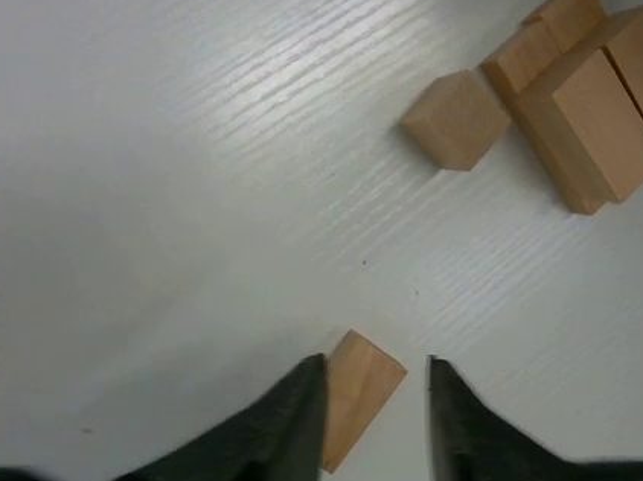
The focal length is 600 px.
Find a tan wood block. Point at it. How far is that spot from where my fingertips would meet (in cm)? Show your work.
Where the fingertips would meet: at (374, 372), depth ≈ 14.9 cm
Tan wood block: at (581, 110), depth ≈ 20.4 cm
Forward = object depth − fingertip depth = 20.4 − 14.9 = 5.5 cm
Right of the fingertips ≈ 6.8 cm
Down from the fingertips ≈ -8.3 cm
Distance = √(forward² + right² + down²) = √(5.5² + 6.8² + (-8.3)²) = 12.1 cm
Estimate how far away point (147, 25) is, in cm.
18.6
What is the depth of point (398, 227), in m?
0.230
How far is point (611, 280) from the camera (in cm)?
27.2
